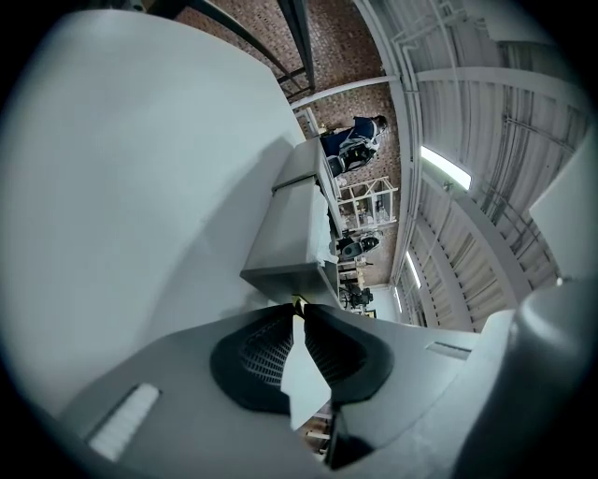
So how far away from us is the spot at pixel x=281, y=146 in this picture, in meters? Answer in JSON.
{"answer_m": 0.25}

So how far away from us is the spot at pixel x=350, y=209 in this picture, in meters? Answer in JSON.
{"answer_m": 3.62}

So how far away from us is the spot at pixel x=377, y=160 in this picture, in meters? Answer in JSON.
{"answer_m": 2.77}

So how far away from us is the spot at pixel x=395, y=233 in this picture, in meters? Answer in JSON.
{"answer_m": 4.10}

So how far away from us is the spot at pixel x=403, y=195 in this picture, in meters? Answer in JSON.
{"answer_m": 3.22}

